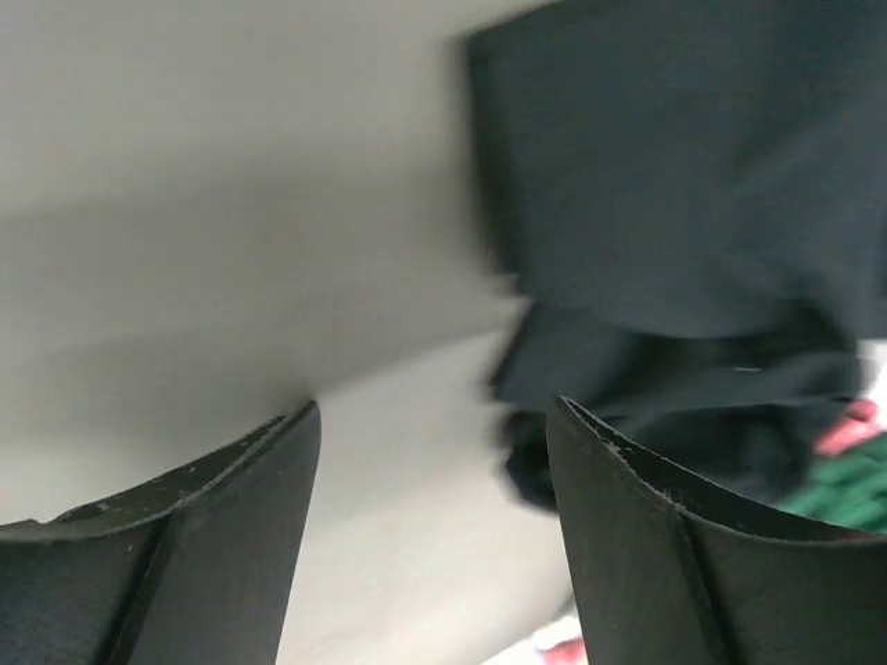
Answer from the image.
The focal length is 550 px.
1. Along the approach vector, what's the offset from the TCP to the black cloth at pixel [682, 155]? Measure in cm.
4.7cm
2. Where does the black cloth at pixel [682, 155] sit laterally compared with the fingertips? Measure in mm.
67mm to the right
